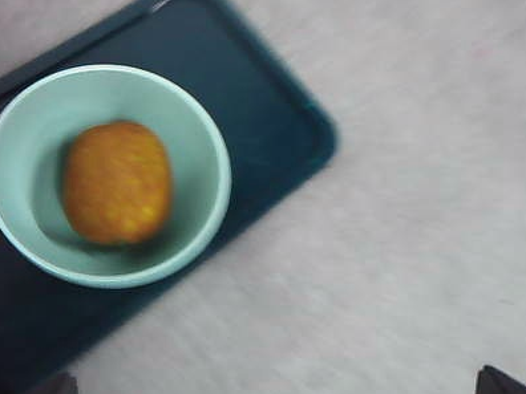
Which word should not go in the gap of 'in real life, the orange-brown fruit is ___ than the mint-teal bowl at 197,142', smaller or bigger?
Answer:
Bigger.
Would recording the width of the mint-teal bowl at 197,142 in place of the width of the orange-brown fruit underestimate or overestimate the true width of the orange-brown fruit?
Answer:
Overestimate.
